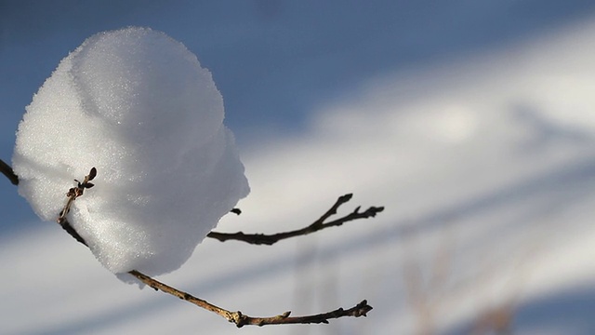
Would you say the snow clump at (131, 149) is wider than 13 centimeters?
no

